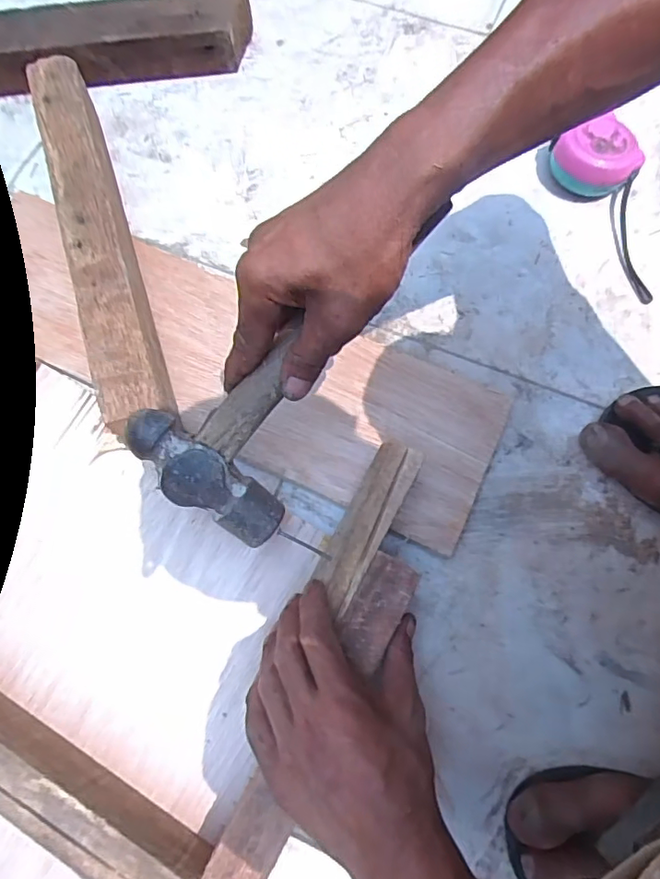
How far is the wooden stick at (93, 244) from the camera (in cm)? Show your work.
Endpoints: (45, 58), (138, 410)
Real size ≈ 31.0 cm
Apparent size = √((138 − 45)² + (410 − 58)²) = 364 px
Focal length ≈ 530 px
Depth = focal length × real size / apparent size = 530 × 31.0 / 364 = 45.1 cm
